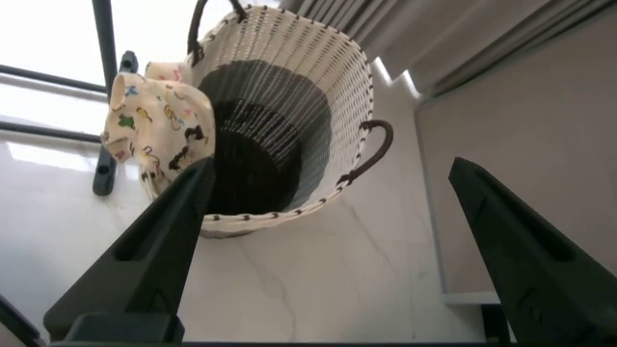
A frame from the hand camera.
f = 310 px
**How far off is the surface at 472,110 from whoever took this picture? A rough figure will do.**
1.30 meters

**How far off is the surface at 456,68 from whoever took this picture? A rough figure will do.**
1.35 meters

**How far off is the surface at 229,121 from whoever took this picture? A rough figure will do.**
0.97 meters

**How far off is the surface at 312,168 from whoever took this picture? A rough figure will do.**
0.88 meters

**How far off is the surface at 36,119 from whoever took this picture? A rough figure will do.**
0.79 meters

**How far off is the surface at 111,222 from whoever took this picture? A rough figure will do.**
0.80 meters

